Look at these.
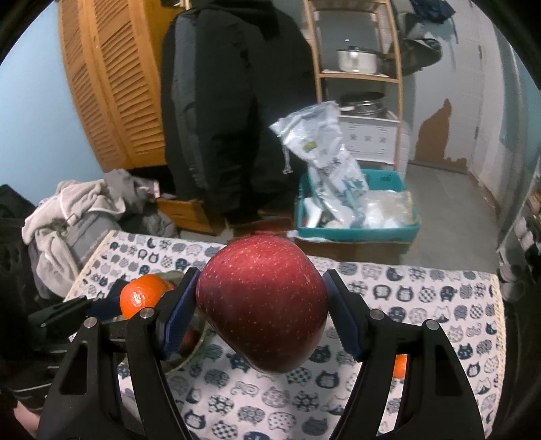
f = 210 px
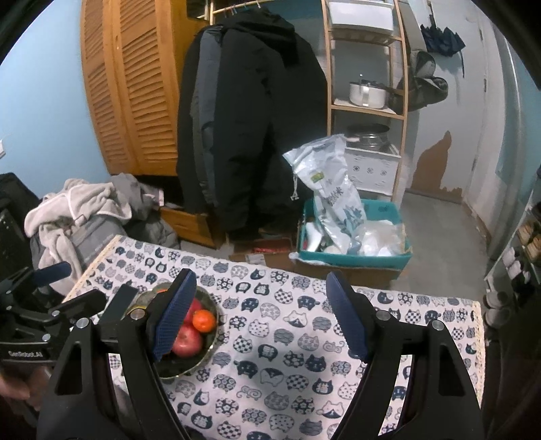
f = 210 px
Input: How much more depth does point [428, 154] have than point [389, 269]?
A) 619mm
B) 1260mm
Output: A
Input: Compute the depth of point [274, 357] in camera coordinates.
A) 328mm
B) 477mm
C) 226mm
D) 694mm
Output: A
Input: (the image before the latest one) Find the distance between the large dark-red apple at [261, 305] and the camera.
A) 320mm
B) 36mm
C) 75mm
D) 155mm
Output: C
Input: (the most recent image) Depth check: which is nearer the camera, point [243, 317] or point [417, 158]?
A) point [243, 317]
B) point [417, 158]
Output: A
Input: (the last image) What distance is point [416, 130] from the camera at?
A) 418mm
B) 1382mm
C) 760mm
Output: C
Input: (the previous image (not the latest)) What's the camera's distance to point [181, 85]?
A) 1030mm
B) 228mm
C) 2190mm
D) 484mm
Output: D
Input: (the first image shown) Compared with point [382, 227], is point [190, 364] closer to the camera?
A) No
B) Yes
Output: B
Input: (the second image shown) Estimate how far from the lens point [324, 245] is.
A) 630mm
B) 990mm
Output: A
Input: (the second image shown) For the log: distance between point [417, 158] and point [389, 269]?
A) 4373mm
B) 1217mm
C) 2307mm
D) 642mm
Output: B
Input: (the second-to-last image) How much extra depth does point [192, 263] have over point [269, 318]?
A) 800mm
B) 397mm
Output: B
